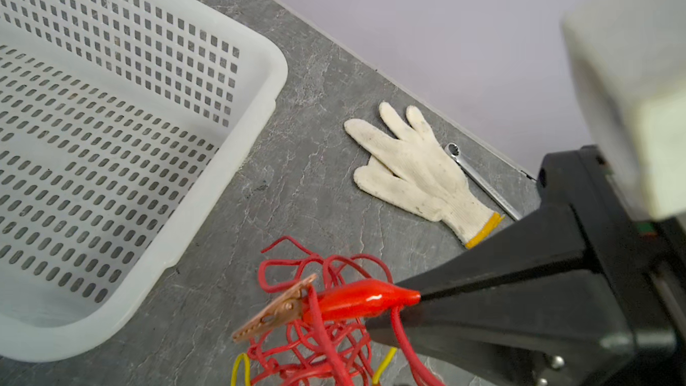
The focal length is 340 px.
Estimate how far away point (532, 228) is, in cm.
11.7
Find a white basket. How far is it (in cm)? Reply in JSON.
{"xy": [50, 92], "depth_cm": 32.5}
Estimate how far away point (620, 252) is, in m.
0.10
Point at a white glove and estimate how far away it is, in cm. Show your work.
Position in the image: (410, 175)
Edges: (369, 123), (461, 241)
Size in pixels = sqrt((461 - 369)**2 + (241 - 123)**2) = 150 px
Real size ~ 16.8 cm
Depth = focal length * real size / size in pixels = 340 * 16.8 / 150 = 38.1 cm
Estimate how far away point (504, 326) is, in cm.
10.5
